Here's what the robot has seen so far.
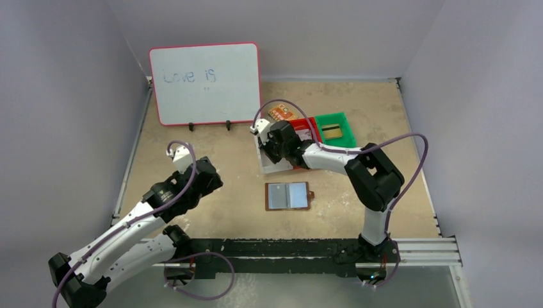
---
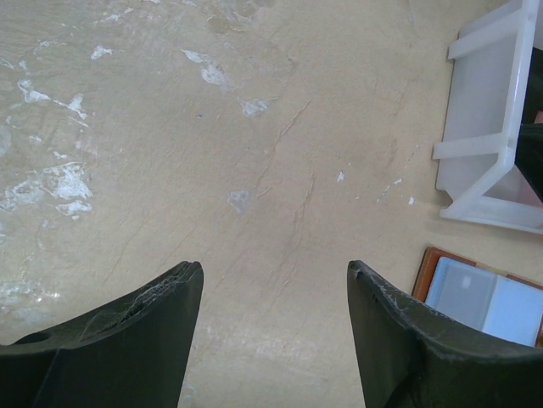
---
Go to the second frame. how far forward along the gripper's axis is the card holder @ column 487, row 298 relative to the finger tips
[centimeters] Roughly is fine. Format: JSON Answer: {"result_cm": 9}
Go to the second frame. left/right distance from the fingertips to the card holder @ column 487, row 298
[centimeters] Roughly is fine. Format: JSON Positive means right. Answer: {"right_cm": 19}
